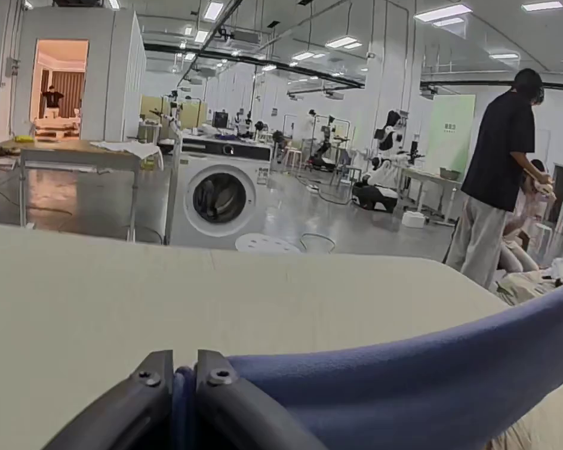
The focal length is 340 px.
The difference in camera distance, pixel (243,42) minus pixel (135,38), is six feet.
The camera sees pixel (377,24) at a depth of twenty-two feet.
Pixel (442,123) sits eighteen feet from the camera.
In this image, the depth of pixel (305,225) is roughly twelve feet.
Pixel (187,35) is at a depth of twenty-five feet.
